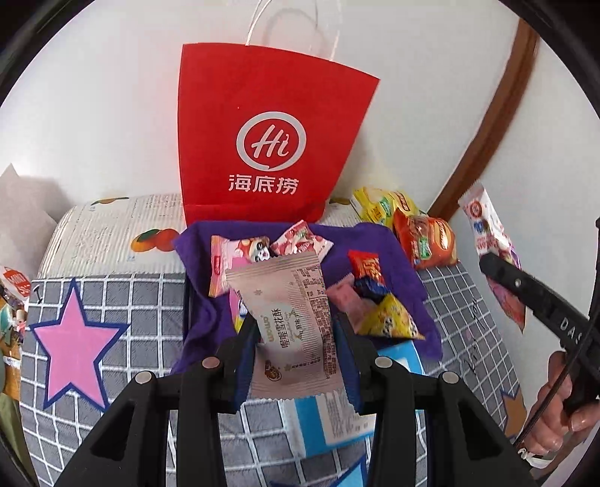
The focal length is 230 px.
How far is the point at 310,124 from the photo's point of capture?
240 millimetres

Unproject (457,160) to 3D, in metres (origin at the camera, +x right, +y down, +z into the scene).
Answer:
(0.472, -0.293, 0.504)

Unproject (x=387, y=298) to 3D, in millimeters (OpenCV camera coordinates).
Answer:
(115, 48, 271)

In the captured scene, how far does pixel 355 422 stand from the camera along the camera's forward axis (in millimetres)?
171

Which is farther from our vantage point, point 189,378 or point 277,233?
point 277,233

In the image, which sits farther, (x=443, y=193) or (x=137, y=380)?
(x=443, y=193)

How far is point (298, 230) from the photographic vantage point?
0.34m

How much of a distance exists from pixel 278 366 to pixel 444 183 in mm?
722

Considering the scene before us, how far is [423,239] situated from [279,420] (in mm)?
385

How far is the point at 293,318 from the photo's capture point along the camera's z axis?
0.11 metres

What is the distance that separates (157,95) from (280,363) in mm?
383

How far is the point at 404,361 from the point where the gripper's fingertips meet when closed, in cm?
16.9

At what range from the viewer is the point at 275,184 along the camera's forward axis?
30.7 cm

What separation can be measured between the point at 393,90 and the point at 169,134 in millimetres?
410

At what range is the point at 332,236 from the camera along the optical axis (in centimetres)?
36.4

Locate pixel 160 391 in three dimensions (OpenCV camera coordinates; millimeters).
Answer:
(-49, 47, 63)

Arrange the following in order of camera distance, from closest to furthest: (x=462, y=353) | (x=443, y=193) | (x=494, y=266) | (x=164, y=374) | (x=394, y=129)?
1. (x=494, y=266)
2. (x=164, y=374)
3. (x=462, y=353)
4. (x=394, y=129)
5. (x=443, y=193)

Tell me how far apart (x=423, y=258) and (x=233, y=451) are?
42.6 cm

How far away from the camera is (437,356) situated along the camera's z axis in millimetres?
279

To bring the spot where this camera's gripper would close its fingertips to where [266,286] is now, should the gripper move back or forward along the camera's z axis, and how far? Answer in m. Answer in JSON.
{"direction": "back", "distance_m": 0.019}

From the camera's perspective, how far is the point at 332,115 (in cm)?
23.5

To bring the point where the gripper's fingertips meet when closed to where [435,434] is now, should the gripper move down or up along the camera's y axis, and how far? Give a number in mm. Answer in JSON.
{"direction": "down", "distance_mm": 21}

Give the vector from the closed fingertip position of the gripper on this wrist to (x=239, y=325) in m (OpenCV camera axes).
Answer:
(-0.057, 0.032, 0.093)

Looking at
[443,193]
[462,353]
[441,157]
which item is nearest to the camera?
[462,353]

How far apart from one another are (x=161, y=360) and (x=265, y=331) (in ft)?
0.61

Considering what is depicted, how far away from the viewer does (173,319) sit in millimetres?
243

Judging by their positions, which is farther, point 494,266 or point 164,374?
point 164,374
